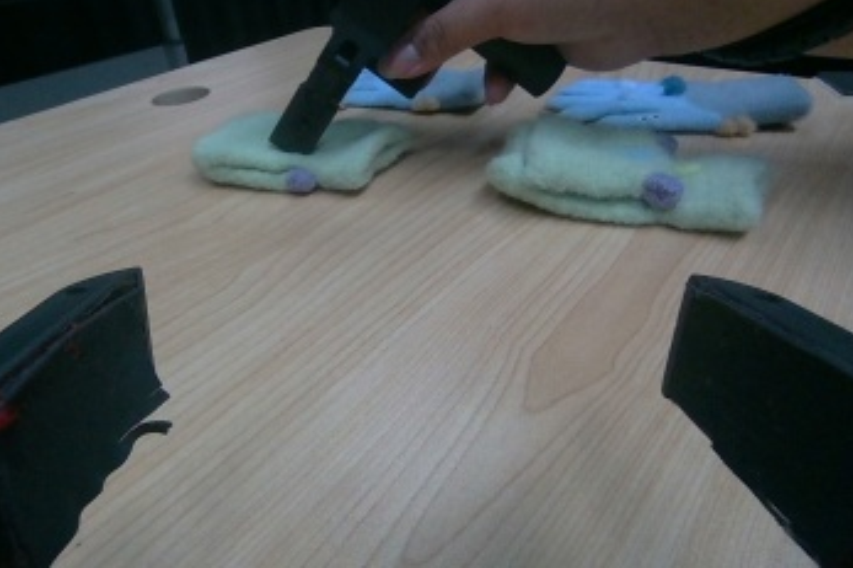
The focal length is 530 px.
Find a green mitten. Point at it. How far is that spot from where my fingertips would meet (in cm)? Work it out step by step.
Where the fingertips would meet: pixel (407, 304), depth ≈ 11.2 cm
Green mitten: pixel (237, 158), depth ≈ 28.7 cm
Forward = object depth - fingertip depth = 28.7 - 11.2 = 17.5 cm
Right of the fingertips ≈ -7.5 cm
Down from the fingertips ≈ -6.8 cm
Total distance = √(forward² + right² + down²) = √(17.5² + (-7.5)² + (-6.8)²) = 20.2 cm
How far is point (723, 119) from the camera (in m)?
0.295
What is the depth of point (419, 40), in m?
0.250
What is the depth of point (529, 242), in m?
0.230
